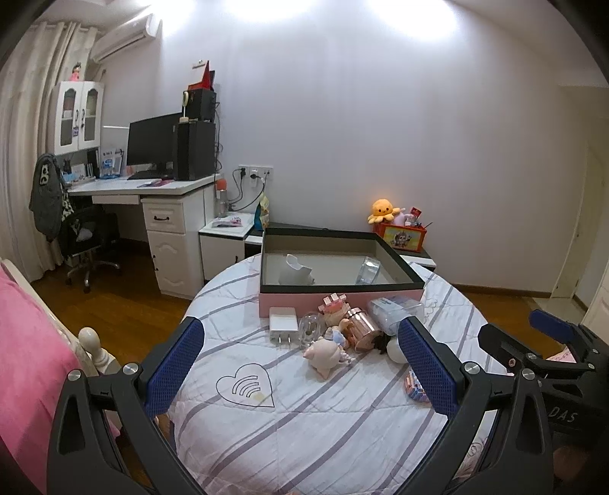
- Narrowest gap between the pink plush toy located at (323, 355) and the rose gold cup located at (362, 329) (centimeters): 2.0 centimeters
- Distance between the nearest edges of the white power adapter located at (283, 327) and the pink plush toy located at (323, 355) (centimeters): 3.8 centimeters
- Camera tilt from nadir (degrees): 66 degrees
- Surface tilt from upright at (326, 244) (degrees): 11 degrees
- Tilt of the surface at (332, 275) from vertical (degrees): 89 degrees
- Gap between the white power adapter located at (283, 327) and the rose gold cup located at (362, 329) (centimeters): 6.7 centimeters
